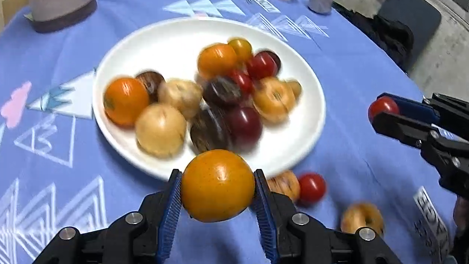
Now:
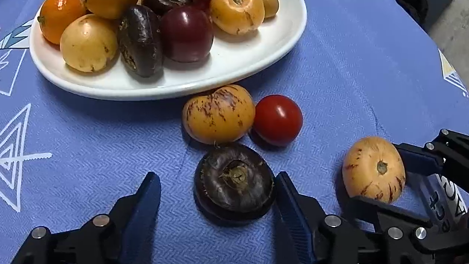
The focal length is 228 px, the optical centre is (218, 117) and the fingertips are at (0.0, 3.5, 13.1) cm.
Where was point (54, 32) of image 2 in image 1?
[122, 114]
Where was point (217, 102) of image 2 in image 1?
[279, 185]
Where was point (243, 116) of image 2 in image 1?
[295, 193]
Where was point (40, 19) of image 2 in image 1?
[108, 100]
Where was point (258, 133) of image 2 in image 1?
[301, 200]
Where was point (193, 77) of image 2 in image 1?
[251, 160]
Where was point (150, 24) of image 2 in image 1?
[223, 123]
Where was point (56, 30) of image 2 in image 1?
[124, 113]
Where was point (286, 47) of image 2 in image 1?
[315, 136]
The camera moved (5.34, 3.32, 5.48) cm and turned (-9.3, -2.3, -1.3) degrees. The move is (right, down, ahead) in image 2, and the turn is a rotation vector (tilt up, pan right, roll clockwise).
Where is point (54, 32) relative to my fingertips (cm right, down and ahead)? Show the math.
Match in image 1: (122, 114)
Lens distortion: too large to triangulate
Depth ≈ 13.9 cm
Right of the camera ≈ -13.1 cm
Down from the camera ≈ -6.8 cm
From the fingertips = (right, down, depth) − fingertips = (-13.1, -6.8, 13.9) − (0.0, 3.5, 13.1) = (-13.1, -10.3, 0.8) cm
If I closed now, would that point be between the fingertips? no
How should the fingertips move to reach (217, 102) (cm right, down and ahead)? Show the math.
Match in image 1: (279, 185)
Lens distortion: small
With the camera's turn undone = (279, 185) rotated by (9.3, 2.3, 1.3) degrees = (286, 148)
Disparity in x = 286 − 217 = 69 px
Pixels from centre = 286 − 218 = 68 px
Depth = (focal length × move right − pixels from centre × move ahead) ÷ disparity = (228 × 5.34 − 68 × 5.48) ÷ 69 = (1217.52 − 372.64) ÷ 69 = 844.88 ÷ 69 = 12.2 cm
Right of the camera = (x − centre x) × depth ÷ focal length = (217 − 218) × 12.2 ÷ 228 = -0.1 cm
Down from the camera = (y − centre y) × depth ÷ focal length = (102 − 117) × 12.2 ÷ 228 = -0.8 cm
From the fingertips = (right, down, depth) − fingertips = (-0.1, -0.8, 12.2) − (0.0, 3.5, 13.1) = (-0.1, -4.3, -0.9) cm
If I closed now, would that point be between the fingertips? no
